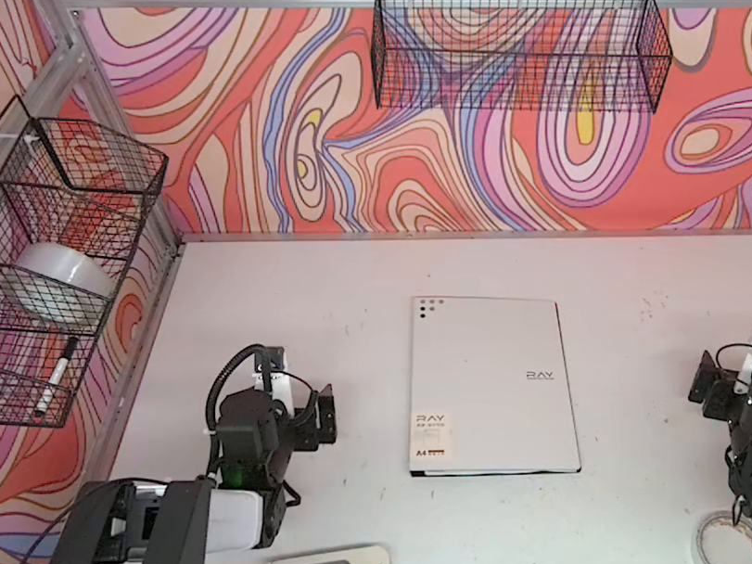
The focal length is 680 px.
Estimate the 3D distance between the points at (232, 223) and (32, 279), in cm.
56.3
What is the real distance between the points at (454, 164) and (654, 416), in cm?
53.2
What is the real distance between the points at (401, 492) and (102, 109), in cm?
73.1
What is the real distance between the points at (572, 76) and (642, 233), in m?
0.38
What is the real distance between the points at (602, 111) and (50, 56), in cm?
80.7
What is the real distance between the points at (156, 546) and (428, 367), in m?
0.59
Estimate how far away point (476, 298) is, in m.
1.13
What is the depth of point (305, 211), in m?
1.24
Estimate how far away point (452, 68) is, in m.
1.04
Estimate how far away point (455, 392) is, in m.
1.01
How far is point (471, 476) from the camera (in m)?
0.94
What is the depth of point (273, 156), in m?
1.15
